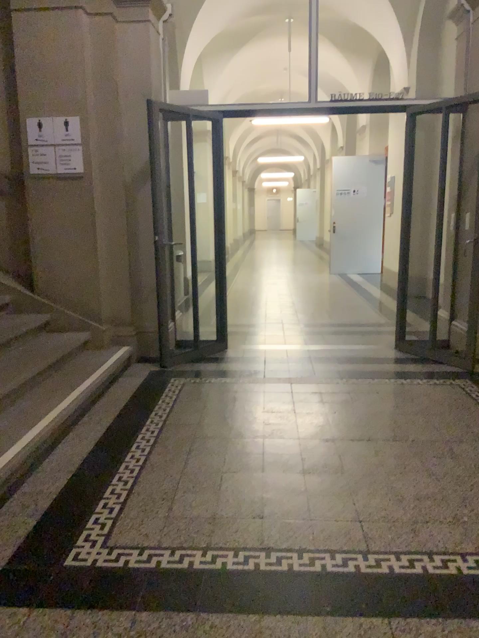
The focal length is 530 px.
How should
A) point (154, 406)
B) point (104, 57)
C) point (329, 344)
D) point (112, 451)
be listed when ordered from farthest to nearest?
point (329, 344) → point (104, 57) → point (154, 406) → point (112, 451)

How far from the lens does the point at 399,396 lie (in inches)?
144

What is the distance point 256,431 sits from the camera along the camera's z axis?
3.12 metres

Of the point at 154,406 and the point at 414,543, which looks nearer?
the point at 414,543

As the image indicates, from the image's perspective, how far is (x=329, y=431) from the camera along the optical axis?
122 inches

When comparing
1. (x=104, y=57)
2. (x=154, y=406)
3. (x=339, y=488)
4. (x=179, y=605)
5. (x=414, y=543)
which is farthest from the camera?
(x=104, y=57)

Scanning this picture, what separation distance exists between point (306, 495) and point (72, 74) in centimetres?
353

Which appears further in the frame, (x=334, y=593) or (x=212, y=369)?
(x=212, y=369)

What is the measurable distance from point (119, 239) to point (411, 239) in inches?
99.1

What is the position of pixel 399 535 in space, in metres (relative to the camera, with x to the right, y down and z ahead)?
(0.63, 0.88, 2.08)

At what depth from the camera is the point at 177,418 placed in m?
3.33

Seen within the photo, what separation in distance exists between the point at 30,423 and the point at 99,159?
91.9 inches

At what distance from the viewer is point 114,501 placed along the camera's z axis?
237 cm

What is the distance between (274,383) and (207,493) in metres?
1.63

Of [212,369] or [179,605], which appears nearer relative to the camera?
[179,605]

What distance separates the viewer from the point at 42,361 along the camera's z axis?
3.60m

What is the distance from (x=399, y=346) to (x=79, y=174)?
3114mm

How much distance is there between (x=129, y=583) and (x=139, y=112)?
12.5 feet

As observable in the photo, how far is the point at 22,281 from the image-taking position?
4.55m

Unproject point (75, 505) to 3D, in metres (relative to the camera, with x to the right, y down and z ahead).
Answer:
(-0.71, 0.85, 2.32)

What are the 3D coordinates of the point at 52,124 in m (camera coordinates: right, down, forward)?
(-1.46, -1.47, 4.17)

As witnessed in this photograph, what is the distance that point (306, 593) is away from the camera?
5.85 feet

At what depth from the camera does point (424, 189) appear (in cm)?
444
